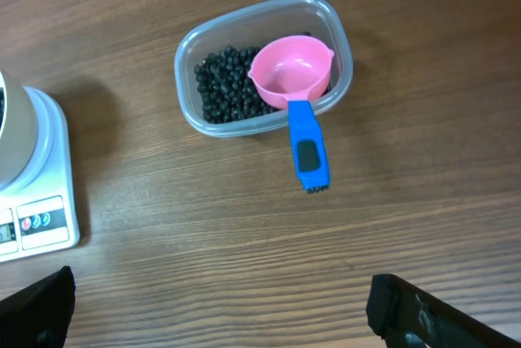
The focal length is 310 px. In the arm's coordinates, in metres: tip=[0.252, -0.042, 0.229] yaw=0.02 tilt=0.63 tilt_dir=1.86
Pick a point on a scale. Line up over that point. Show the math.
Scale: at (20, 221)
Spot straight below the gripper: (271, 247)
Offset right in the image: about -0.302 m
Offset up in the image: about 0.026 m
Image right, in the arm's axes = (cos(yaw), sin(yaw)) = (cos(0.02), sin(0.02)) = (1.000, 0.020)
Image up, in the arm's axes = (-sin(yaw), cos(yaw)) = (-0.020, 1.000)
Move = offset right * image right + offset up * image up = -0.302 * (1.000, 0.020) + 0.026 * (-0.020, 1.000) = (-0.303, 0.020) m
Goal = tip + move = (0.252, -0.042) + (-0.303, 0.020) = (-0.051, -0.022) m
Length of the move = sqrt((-0.303)^2 + 0.020^2) = 0.304 m
Lined up before moving (within 0.02 m)? 0.304 >= 0.02, so no
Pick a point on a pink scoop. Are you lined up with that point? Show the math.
Pink scoop: at (290, 66)
Spot straight below the gripper: (271, 247)
Offset right in the image: about 0.026 m
Offset up in the image: about 0.182 m
Image right, in the arm's axes = (cos(yaw), sin(yaw)) = (cos(0.02), sin(0.02)) = (1.000, 0.020)
Image up, in the arm's axes = (-sin(yaw), cos(yaw)) = (-0.020, 1.000)
Move = offset right * image right + offset up * image up = 0.026 * (1.000, 0.020) + 0.182 * (-0.020, 1.000) = (0.022, 0.183) m
Goal = tip + move = (0.252, -0.042) + (0.022, 0.183) = (0.274, 0.141) m
Length of the move = sqrt(0.022^2 + 0.183^2) = 0.184 m
Lined up (within 0.02 m)? 0.184 >= 0.02, so no
